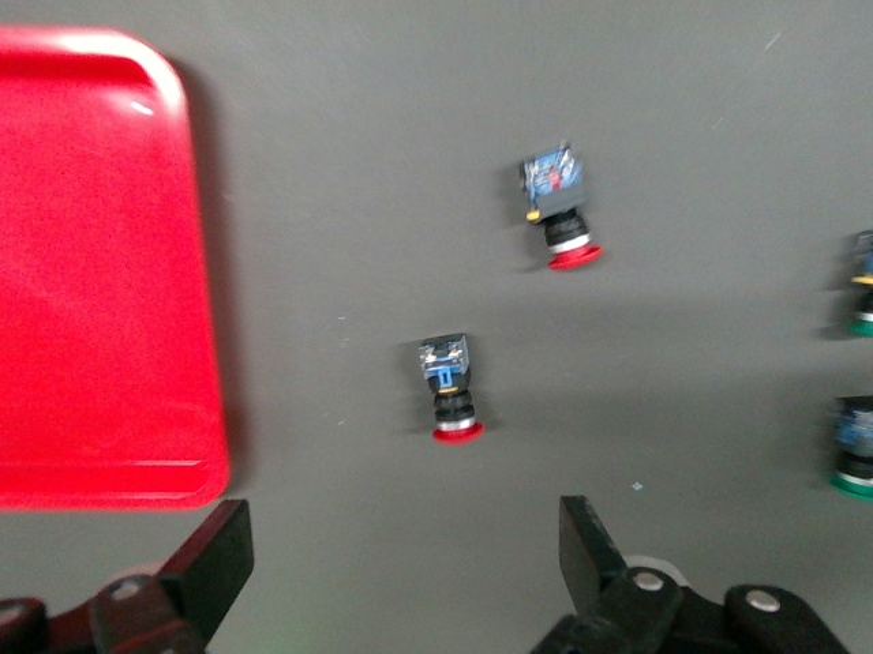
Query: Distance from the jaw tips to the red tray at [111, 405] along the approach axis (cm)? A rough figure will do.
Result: 25 cm
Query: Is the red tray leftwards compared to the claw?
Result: yes
